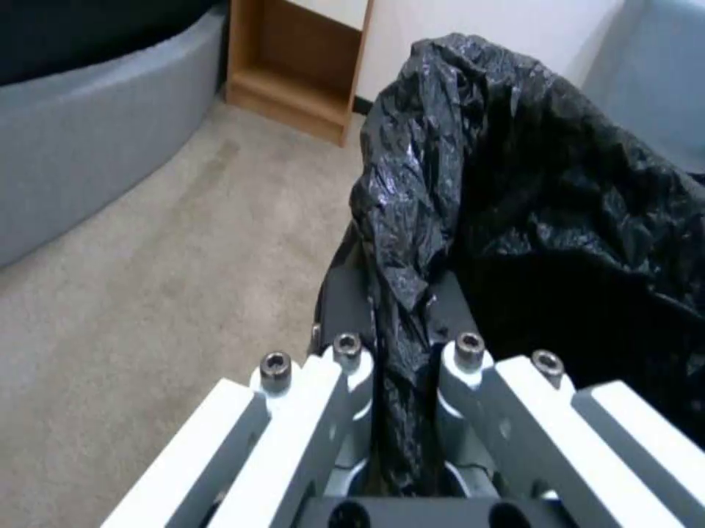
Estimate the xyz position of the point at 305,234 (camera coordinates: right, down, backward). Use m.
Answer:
(-0.109, -0.049, -0.823)

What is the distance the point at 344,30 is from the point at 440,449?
4.603 feet

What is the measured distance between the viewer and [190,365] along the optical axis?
52.4 centimetres

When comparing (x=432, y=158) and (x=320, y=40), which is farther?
(x=320, y=40)

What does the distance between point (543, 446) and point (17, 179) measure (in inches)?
27.45

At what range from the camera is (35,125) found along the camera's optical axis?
51.7 cm

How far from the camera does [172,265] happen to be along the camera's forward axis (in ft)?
2.103

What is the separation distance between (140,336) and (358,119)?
1.074 metres

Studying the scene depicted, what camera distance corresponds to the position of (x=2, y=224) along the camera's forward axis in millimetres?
511

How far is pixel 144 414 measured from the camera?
1.508 feet

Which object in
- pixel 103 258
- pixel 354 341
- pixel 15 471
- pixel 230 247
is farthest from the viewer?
pixel 230 247

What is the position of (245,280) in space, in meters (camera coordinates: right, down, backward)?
(-0.202, 0.025, -0.670)

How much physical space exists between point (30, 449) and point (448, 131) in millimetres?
517

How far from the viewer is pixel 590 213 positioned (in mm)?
175

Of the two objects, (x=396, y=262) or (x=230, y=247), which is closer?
(x=396, y=262)

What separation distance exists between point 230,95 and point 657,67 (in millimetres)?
1403

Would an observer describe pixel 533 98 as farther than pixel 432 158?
Yes

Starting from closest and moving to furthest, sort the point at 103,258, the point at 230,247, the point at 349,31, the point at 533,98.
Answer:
the point at 533,98
the point at 103,258
the point at 230,247
the point at 349,31

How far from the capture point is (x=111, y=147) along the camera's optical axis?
0.659 m

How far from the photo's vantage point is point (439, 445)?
0.333 feet

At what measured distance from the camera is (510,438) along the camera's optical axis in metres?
0.079

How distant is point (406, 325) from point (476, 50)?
99mm

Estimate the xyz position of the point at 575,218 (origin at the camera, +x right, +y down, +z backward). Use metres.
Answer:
(0.109, -0.016, -0.176)
